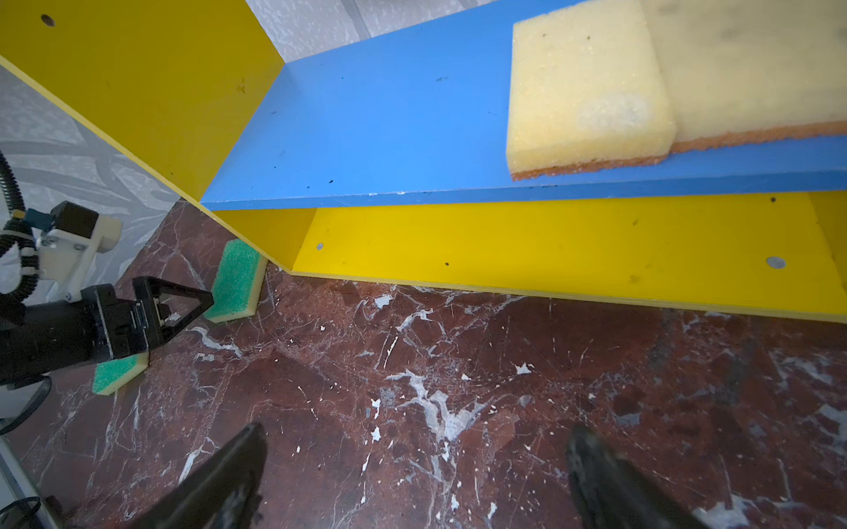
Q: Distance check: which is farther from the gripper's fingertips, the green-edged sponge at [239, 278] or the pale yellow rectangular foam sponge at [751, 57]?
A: The green-edged sponge
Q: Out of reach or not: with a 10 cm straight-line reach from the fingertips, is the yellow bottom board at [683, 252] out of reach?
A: Yes
